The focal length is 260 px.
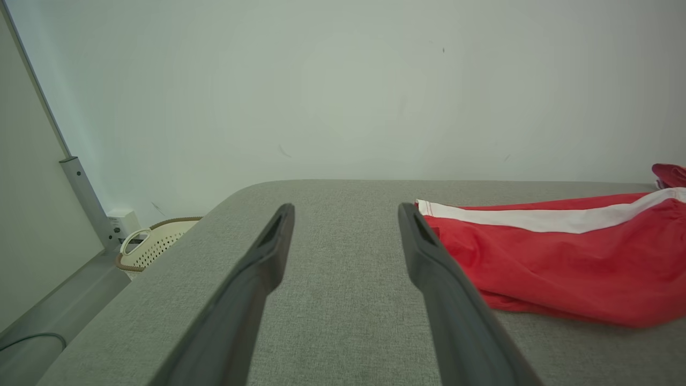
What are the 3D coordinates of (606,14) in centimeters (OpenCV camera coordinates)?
(53.0, -33.8, 47.6)

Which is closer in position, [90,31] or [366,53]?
[366,53]

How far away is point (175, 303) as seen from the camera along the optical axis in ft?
0.857

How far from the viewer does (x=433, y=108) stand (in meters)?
0.590

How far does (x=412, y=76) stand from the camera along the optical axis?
0.571 m

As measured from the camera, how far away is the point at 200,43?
0.609 metres

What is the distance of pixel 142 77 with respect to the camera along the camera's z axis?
661mm

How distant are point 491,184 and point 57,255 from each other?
1.108 metres

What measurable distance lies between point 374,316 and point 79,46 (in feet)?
3.174

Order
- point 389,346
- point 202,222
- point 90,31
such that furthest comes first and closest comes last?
point 90,31
point 202,222
point 389,346

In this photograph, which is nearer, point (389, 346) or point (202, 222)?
point (389, 346)

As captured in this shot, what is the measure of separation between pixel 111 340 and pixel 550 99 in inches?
31.94

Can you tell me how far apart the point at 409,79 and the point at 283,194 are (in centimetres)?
37.3

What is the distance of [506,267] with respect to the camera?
224mm

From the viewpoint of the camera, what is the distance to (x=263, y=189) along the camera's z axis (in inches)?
19.68

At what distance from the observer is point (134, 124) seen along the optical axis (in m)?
0.712

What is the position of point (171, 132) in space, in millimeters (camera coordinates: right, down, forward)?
(-456, -140, 704)

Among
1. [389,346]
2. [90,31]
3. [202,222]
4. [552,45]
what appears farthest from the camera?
[90,31]

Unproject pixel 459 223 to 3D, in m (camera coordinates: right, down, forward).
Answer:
(0.132, 0.043, 0.286)

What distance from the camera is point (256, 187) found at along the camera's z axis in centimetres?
52.5

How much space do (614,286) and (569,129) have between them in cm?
49.8

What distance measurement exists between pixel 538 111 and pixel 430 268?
66.4 centimetres
